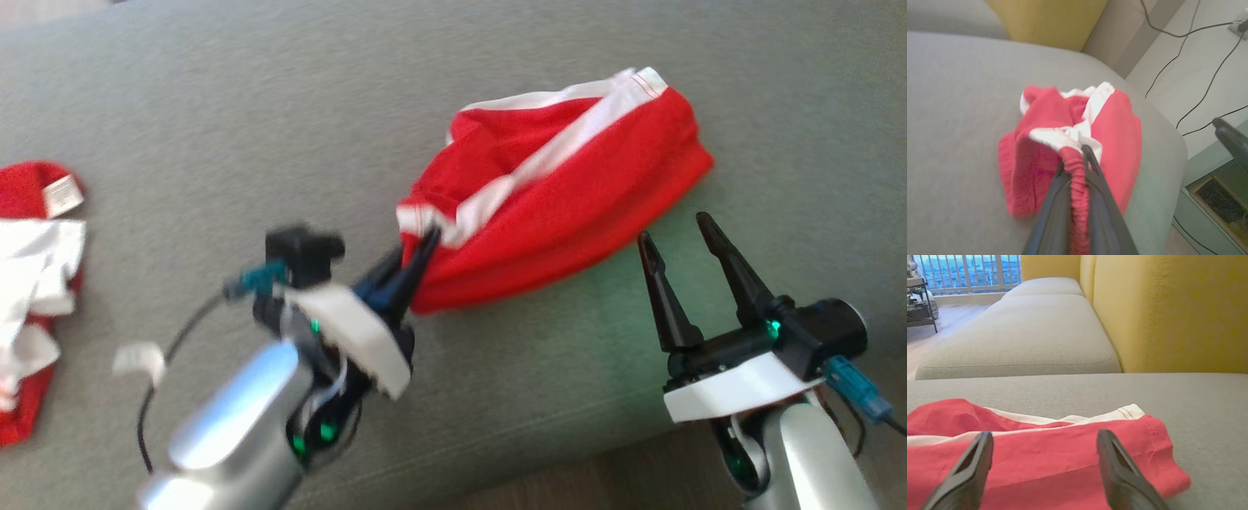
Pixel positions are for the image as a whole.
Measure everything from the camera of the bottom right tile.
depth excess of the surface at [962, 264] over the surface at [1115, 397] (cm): 336.3
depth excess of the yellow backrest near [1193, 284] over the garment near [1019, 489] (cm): 39.6
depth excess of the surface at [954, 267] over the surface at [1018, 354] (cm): 308.4
